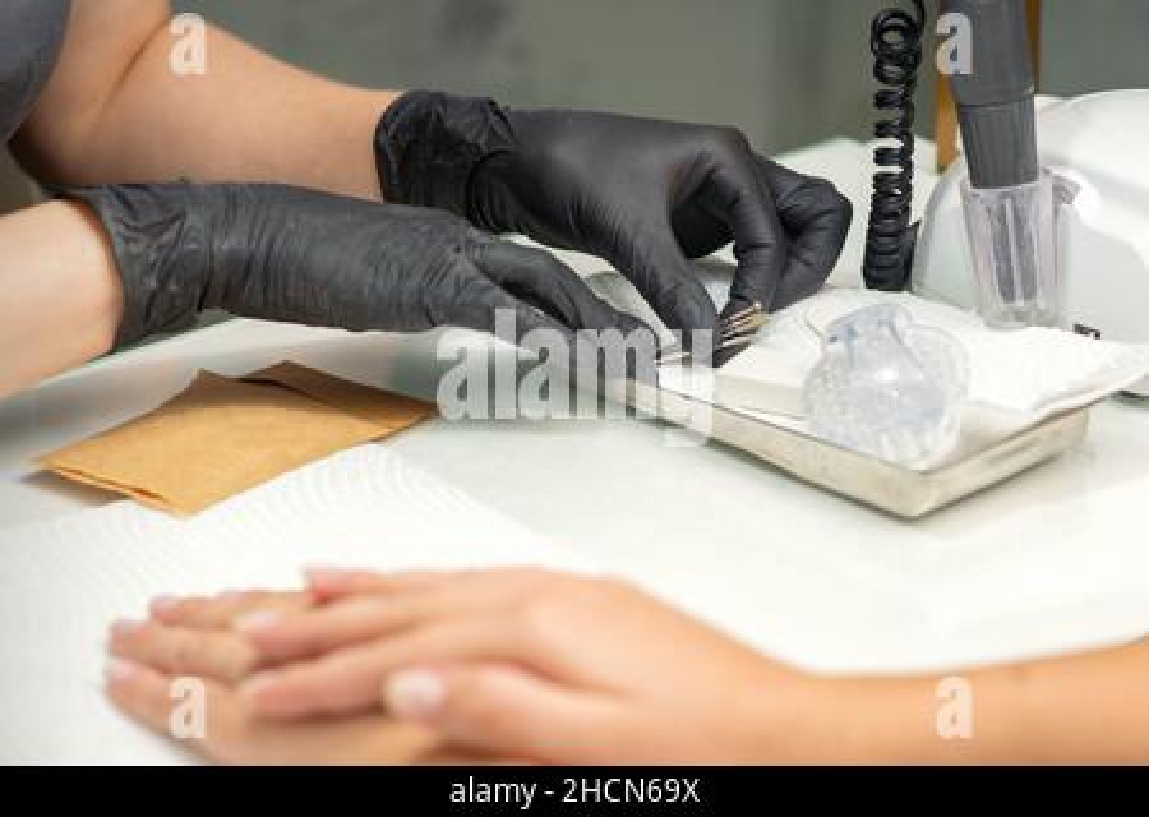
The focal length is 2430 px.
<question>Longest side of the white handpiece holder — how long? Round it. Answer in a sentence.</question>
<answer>The longest measurement of the white handpiece holder is around 5 cm.</answer>
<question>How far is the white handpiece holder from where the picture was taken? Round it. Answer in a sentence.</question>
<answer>The image puts the white handpiece holder at a depth of 88 cm.</answer>
